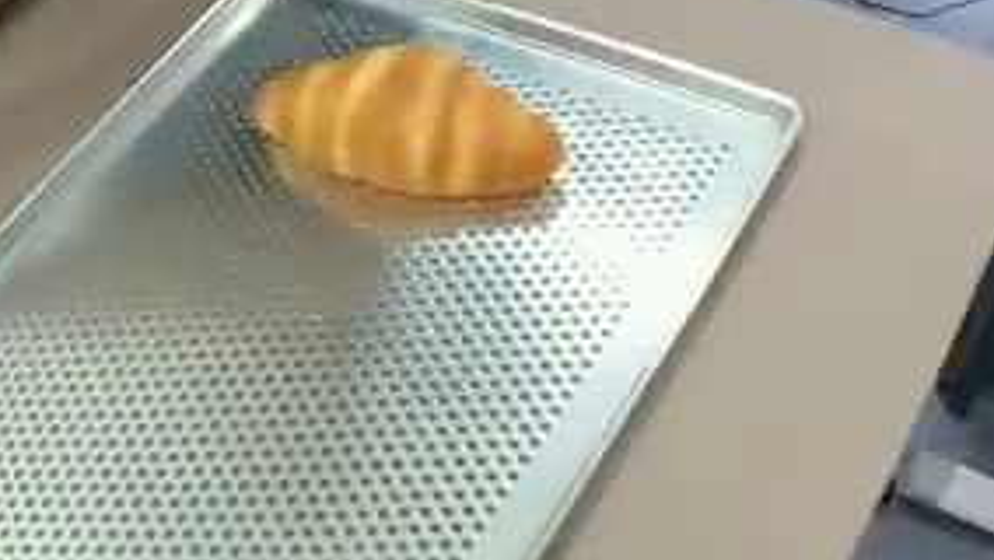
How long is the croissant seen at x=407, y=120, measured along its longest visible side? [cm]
14 centimeters or so.
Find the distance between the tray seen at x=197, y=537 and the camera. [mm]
Looks like 479 millimeters.
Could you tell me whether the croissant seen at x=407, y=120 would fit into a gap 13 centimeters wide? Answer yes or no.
Yes
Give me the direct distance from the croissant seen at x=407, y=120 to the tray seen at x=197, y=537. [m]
It's about 0.19 meters.
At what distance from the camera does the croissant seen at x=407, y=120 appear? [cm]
Around 54 centimeters.
